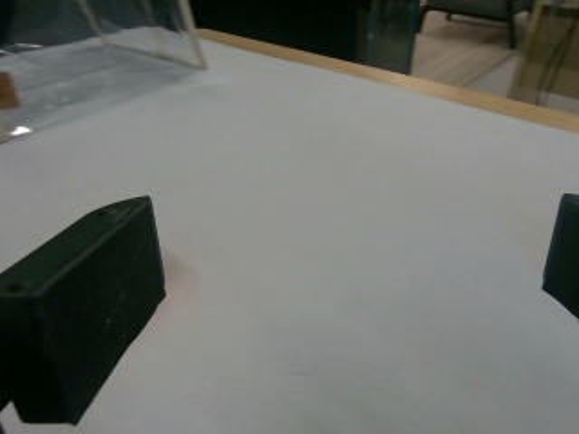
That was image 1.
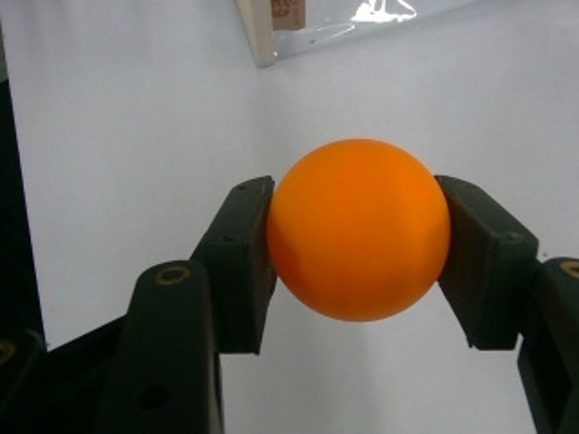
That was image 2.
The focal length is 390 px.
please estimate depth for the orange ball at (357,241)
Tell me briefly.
About 8.3 cm from the camera.

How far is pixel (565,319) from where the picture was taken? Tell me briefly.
5.9 cm or so.

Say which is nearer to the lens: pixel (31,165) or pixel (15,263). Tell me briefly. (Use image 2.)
Pixel (31,165).

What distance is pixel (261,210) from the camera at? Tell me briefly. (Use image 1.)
27.5 cm, roughly.

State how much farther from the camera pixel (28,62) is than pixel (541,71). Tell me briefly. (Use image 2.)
Around 5.5 cm, I think.

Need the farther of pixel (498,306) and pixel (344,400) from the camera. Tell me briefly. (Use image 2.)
Pixel (344,400) sits farther back.

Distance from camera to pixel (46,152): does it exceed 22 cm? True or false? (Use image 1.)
True.

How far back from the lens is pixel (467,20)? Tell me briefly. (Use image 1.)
It's about 308.7 cm away.

